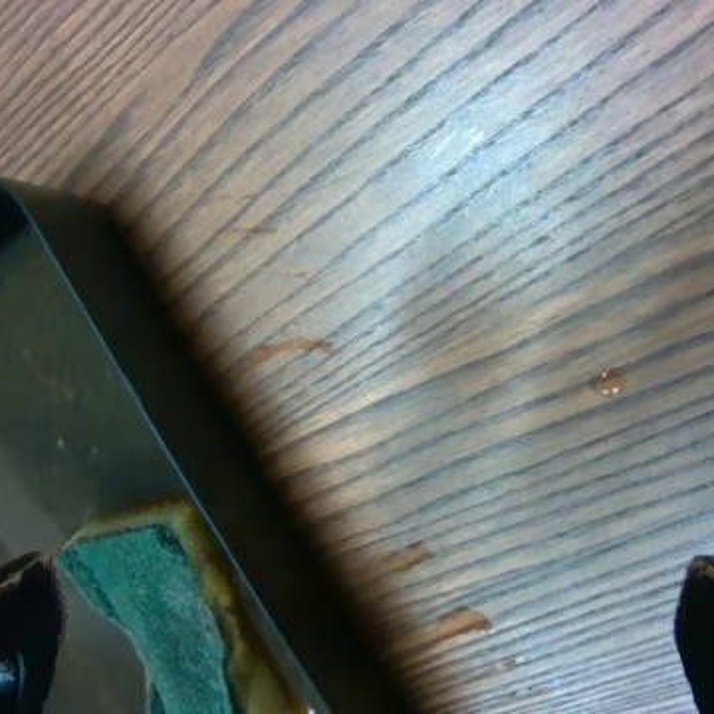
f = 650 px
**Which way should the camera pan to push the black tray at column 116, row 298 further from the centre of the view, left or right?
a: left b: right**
b

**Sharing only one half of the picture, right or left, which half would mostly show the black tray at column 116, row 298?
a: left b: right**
a

